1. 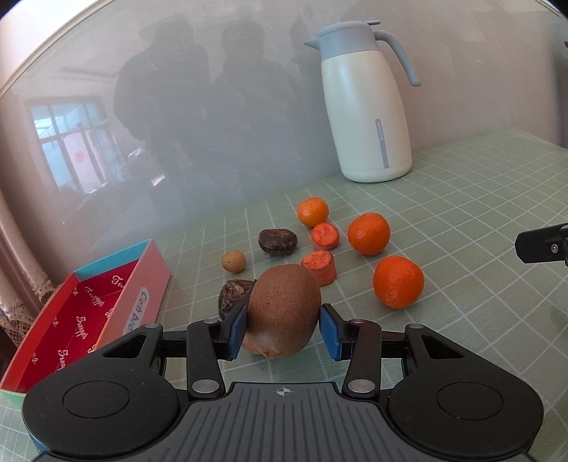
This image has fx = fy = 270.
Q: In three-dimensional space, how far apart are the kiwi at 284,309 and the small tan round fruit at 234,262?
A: about 17.4 cm
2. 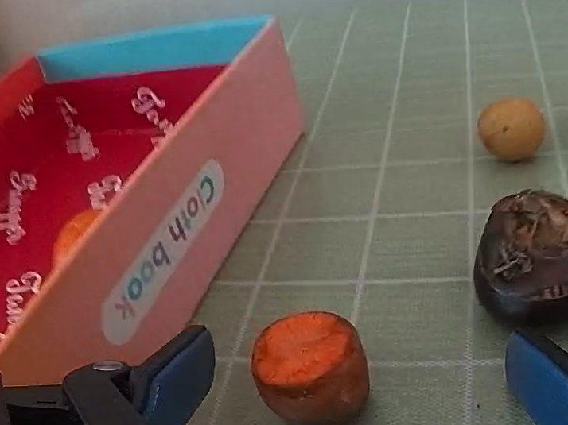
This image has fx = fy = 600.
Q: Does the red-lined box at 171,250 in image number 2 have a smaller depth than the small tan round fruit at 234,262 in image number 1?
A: yes
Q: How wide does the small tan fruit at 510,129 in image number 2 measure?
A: about 2.8 cm
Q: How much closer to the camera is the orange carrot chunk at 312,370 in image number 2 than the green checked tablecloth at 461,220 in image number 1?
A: 11.4 cm
